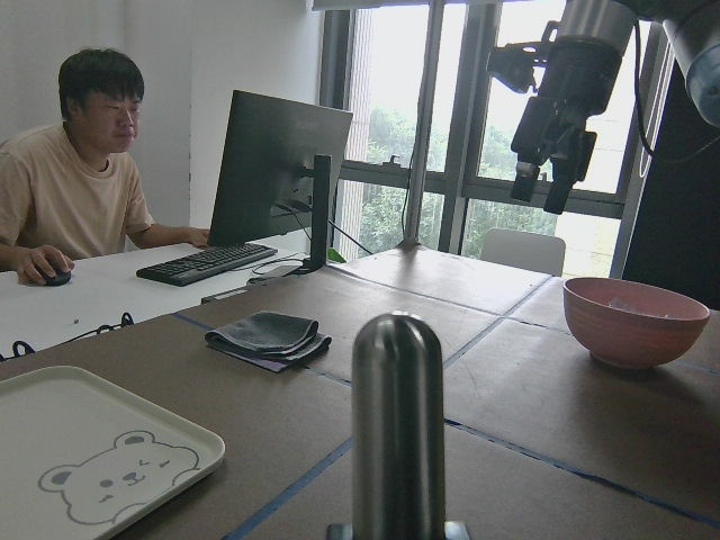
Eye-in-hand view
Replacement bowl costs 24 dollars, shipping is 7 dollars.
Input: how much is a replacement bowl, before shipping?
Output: 24 dollars
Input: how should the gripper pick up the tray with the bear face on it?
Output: Grip it by the raised rim and keep it level as you lift.
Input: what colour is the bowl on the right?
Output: The bowl is pink.
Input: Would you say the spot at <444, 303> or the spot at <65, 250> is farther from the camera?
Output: the spot at <65, 250>
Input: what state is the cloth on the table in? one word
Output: Folded
